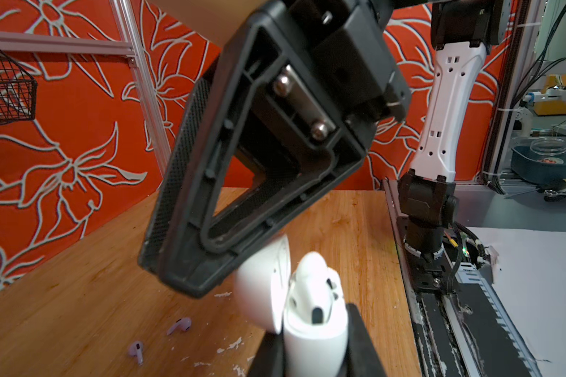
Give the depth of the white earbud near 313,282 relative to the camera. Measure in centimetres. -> 7.8
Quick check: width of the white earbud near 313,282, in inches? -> 0.5
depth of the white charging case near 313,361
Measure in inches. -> 2.6
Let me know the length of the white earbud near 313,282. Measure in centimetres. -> 2.2
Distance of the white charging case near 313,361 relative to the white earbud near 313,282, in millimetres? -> 19
